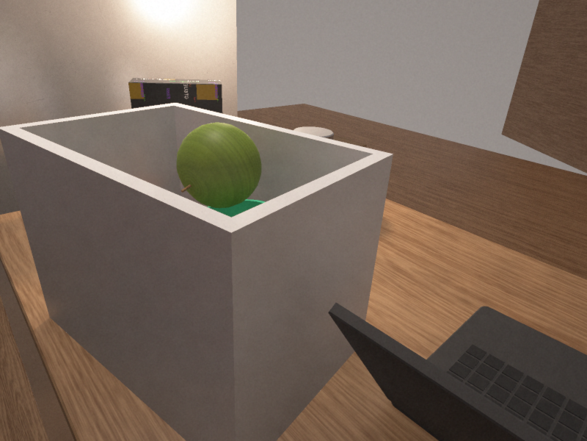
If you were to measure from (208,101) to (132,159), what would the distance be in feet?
0.999

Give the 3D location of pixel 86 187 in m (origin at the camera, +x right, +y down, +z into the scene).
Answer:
(-0.153, -0.025, 0.296)

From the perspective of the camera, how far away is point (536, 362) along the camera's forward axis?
423 millimetres

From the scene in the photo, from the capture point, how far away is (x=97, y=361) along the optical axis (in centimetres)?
41.0

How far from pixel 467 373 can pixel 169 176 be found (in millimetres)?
415

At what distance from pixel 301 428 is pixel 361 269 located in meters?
0.151

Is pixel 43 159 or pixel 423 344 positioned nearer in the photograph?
pixel 43 159

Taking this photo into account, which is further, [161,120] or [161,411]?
[161,120]

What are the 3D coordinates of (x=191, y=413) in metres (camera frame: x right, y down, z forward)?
(-0.079, 0.150, 0.314)

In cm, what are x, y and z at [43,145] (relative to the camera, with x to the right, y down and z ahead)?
(-20.4, -6.1, 32.7)

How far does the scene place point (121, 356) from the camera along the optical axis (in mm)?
366

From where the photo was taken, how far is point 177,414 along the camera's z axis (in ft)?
1.085

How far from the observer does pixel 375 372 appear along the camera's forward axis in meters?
0.301

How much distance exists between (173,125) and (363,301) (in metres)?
0.315

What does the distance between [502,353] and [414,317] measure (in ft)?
0.335

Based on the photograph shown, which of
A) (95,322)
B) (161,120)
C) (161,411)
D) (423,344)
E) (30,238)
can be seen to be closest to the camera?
(161,411)

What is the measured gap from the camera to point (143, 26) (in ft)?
3.057

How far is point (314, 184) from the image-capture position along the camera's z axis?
27.8cm

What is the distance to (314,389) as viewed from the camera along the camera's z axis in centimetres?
37.8

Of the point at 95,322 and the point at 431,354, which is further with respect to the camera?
the point at 431,354

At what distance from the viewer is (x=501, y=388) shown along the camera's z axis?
0.390 metres

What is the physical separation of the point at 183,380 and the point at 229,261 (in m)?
0.137

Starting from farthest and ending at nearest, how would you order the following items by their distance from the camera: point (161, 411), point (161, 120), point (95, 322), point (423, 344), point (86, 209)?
point (161, 120)
point (423, 344)
point (95, 322)
point (161, 411)
point (86, 209)
